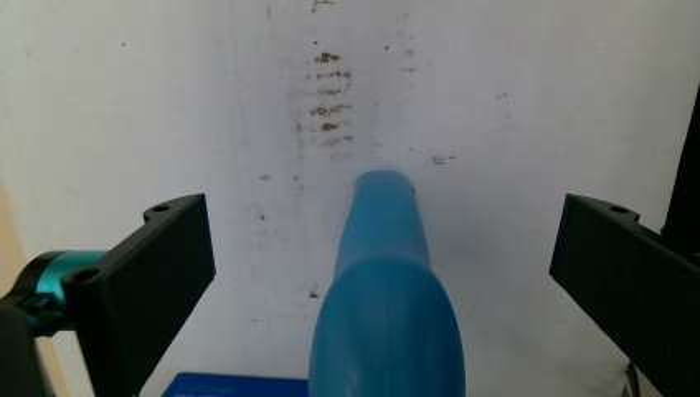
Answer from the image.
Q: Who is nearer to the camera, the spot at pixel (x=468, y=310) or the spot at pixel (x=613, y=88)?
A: the spot at pixel (x=613, y=88)
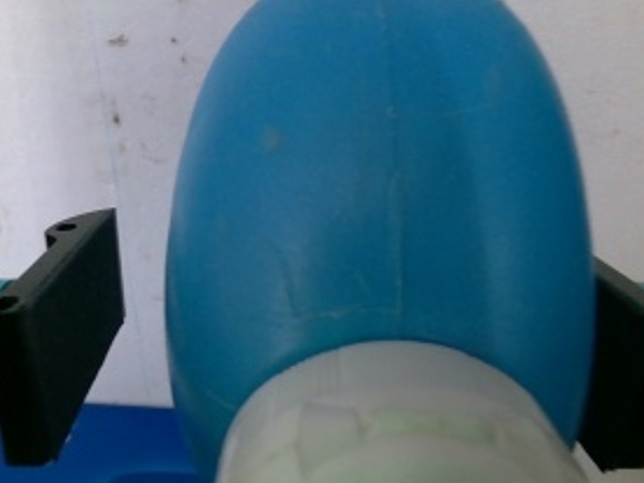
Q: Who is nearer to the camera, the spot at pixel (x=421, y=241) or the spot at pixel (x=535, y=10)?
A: the spot at pixel (x=421, y=241)
